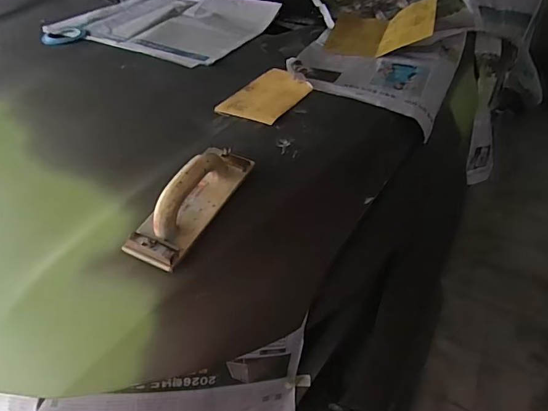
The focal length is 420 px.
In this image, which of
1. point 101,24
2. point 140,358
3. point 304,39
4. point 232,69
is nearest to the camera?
point 140,358

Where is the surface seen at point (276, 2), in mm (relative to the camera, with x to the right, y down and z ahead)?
(9, -646, 1344)

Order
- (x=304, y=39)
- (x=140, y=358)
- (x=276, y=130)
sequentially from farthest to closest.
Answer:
(x=304, y=39) → (x=276, y=130) → (x=140, y=358)

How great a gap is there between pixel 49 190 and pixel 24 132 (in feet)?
0.611

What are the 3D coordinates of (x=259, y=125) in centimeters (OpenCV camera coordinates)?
(-2.7, -15.5, 81.4)

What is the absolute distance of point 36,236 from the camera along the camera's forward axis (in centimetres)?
64.9

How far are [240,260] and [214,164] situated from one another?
0.168 metres

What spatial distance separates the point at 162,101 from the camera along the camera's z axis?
0.910 meters

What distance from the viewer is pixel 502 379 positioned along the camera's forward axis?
5.415 ft

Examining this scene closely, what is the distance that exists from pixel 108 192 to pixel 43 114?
0.300 metres

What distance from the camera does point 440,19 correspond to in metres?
1.308

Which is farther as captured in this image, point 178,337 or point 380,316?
point 380,316

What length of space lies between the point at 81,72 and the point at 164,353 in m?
0.786

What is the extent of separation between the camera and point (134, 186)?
0.707 m

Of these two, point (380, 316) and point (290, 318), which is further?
point (380, 316)

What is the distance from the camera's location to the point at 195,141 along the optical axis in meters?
0.786

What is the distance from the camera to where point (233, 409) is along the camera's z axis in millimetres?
687

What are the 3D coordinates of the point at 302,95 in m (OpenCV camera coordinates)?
(0.064, -0.239, 0.908)

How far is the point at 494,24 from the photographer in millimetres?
1308

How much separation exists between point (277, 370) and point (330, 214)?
27.8cm

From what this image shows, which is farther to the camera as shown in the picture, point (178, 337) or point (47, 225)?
point (47, 225)

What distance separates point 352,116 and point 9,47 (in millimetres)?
989

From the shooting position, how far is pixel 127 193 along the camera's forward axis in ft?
2.283
